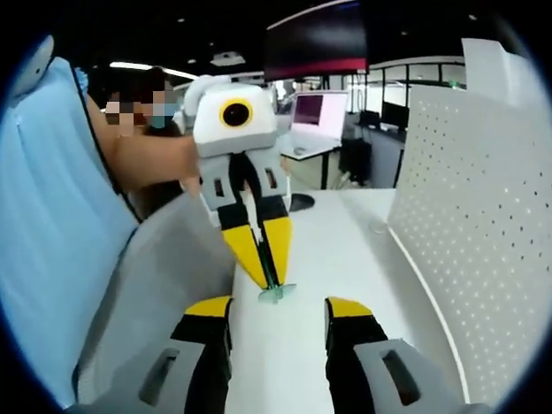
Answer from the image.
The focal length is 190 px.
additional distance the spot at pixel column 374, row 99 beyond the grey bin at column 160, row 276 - 3.542 m
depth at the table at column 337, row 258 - 0.373 m
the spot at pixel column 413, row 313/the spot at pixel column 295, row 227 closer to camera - The spot at pixel column 413, row 313
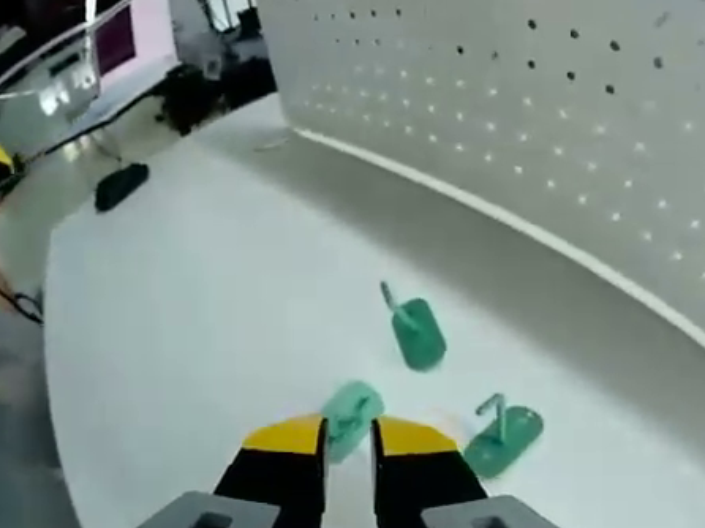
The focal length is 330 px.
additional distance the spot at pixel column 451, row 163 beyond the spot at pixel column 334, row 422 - 0.103 m
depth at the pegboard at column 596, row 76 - 0.125 m
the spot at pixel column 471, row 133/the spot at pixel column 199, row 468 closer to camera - The spot at pixel column 199, row 468
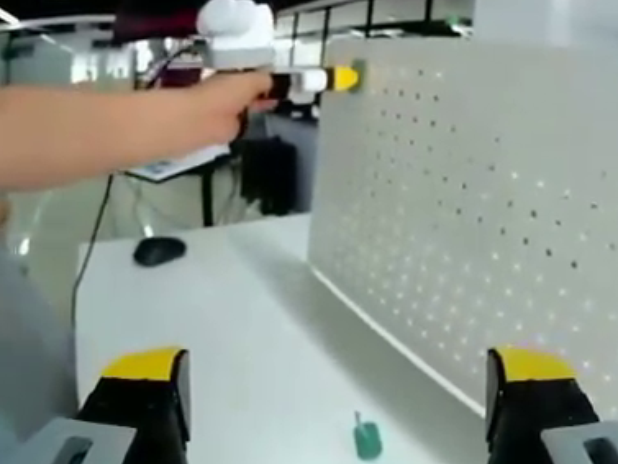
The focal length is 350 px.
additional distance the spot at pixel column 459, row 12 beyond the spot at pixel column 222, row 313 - 2.507 m
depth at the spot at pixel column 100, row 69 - 4.423 m
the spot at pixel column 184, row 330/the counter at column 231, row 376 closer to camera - The counter at column 231, row 376
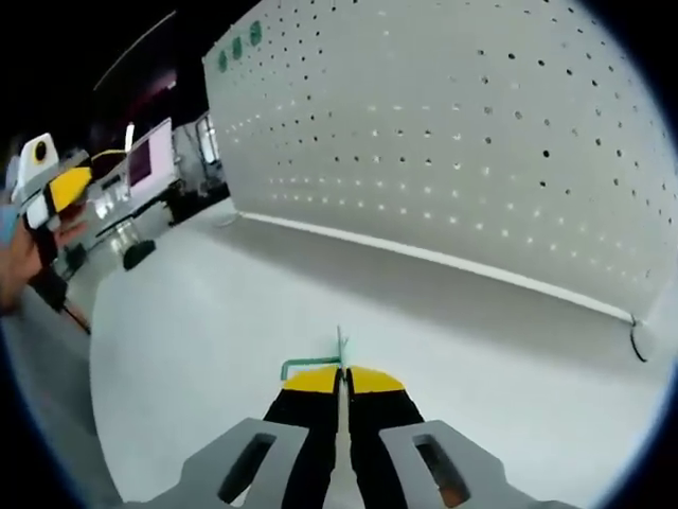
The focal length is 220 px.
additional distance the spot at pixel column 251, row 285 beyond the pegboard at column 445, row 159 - 0.065 m
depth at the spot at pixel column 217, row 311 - 0.199 m
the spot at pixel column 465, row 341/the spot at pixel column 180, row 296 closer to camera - The spot at pixel column 465, row 341
